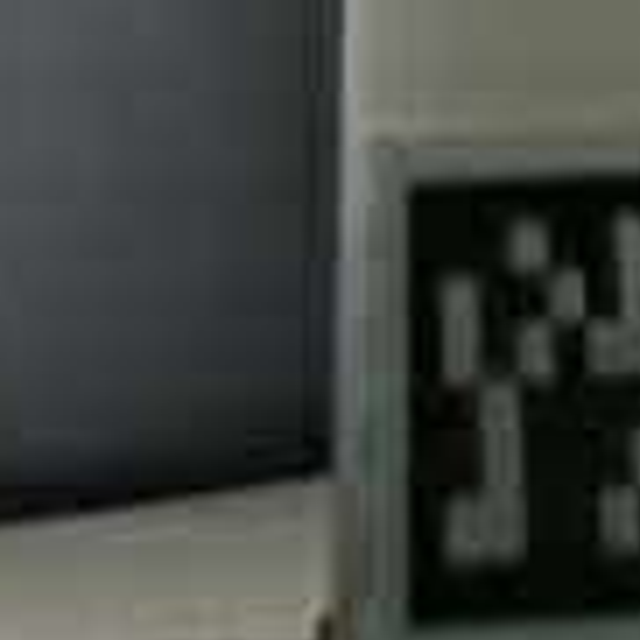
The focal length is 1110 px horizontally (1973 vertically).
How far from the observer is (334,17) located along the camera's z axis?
20.0 cm

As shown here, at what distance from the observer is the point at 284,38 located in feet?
0.667

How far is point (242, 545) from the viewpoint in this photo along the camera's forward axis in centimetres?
23.7

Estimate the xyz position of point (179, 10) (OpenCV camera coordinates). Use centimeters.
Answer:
(-2.5, -3.2, 20.5)

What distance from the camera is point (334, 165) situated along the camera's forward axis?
21.3 cm

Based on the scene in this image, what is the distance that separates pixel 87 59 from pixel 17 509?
72 millimetres

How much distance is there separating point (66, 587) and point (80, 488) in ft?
0.046

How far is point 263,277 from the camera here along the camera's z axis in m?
0.225

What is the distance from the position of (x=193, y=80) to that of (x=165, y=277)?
0.093ft

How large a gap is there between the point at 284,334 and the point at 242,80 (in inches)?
1.36

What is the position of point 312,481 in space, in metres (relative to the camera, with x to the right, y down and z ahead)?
(-0.001, 0.019, 0.242)

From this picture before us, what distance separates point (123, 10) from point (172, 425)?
57mm

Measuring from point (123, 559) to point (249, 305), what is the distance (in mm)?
43

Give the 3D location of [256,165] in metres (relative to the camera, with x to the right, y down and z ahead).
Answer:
(-0.012, -0.017, 0.215)

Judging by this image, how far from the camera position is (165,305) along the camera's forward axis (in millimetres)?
231

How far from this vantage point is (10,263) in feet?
0.767

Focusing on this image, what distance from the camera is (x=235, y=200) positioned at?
0.219 m

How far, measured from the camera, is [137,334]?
0.772 feet
